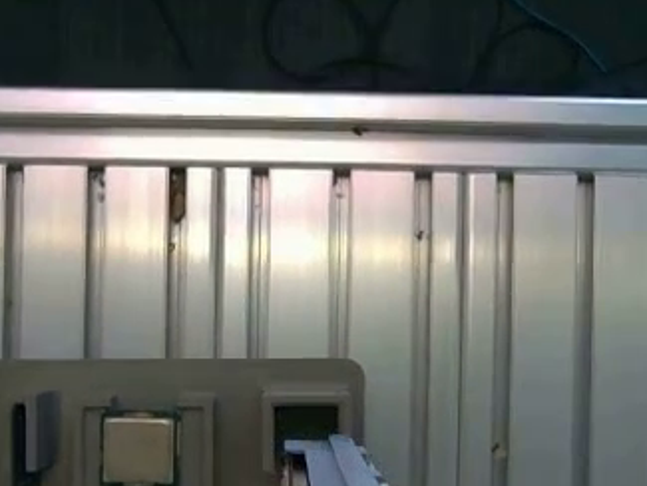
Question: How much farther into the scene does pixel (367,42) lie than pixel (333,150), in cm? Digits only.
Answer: 87.9

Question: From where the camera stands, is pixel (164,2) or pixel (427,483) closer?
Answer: pixel (427,483)

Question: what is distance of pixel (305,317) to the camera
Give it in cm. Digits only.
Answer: 38.2

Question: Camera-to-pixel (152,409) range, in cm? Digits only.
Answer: 36.4

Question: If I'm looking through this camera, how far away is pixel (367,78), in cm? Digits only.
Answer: 126.6

